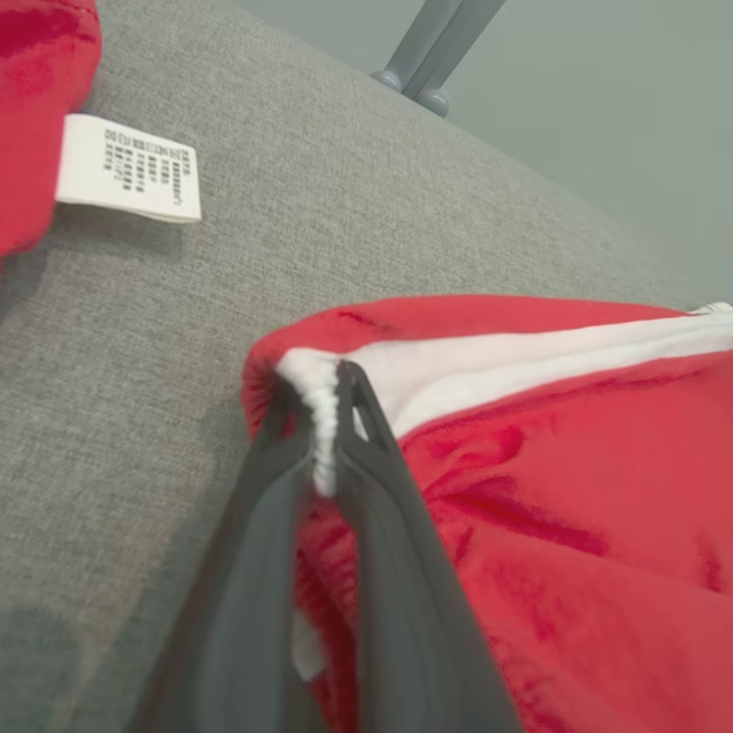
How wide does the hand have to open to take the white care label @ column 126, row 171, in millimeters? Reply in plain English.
Side to side, the width of the white care label @ column 126, row 171 is about 31 mm.
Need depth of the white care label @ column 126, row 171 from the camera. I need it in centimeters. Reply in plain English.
The estimated depth of the white care label @ column 126, row 171 from the camera is 12 cm.
